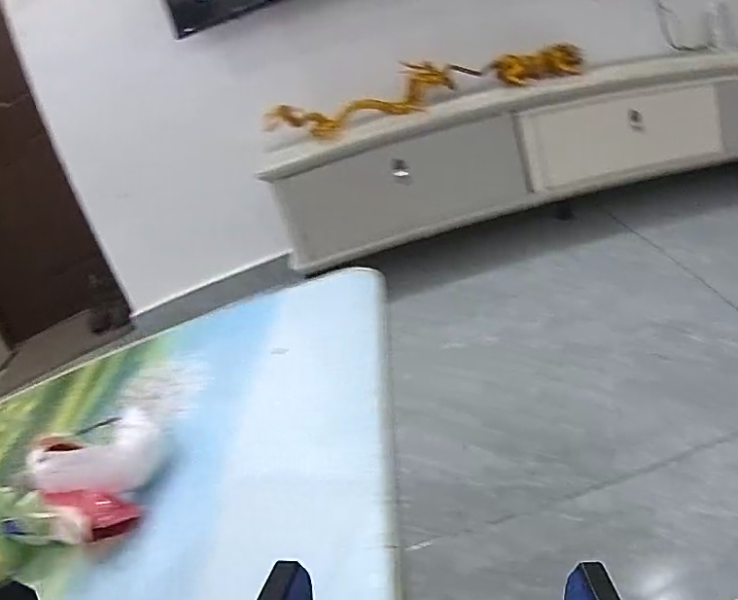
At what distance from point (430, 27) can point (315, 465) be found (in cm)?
155.1

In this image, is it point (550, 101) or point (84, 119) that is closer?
point (550, 101)

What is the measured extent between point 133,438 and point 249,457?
76 millimetres

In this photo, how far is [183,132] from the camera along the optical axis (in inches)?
65.20

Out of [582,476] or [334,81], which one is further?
[334,81]

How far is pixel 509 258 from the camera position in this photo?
60.12 inches

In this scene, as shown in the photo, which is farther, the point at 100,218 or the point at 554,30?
the point at 100,218

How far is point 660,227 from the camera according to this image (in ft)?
4.778

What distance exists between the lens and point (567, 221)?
1.634 m

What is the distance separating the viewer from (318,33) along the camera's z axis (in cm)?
156.4

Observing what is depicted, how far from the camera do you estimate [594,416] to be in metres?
0.918

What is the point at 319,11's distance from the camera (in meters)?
1.536

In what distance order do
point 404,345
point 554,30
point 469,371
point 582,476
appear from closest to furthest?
point 582,476
point 469,371
point 404,345
point 554,30

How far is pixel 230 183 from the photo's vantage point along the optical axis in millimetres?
1734

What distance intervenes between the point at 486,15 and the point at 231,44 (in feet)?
2.318

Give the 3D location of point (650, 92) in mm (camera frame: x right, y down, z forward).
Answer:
(715, -583, 1405)

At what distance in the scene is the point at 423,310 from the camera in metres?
1.420

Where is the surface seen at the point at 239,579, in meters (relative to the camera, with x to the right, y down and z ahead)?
(-0.062, 0.124, 0.248)

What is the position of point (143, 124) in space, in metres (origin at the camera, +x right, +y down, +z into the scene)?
(-0.660, -0.534, 1.630)

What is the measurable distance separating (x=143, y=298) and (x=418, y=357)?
105.6 cm

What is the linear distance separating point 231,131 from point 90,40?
0.531 m

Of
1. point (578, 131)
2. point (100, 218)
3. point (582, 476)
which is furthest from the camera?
point (100, 218)

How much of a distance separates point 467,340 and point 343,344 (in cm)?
87.4
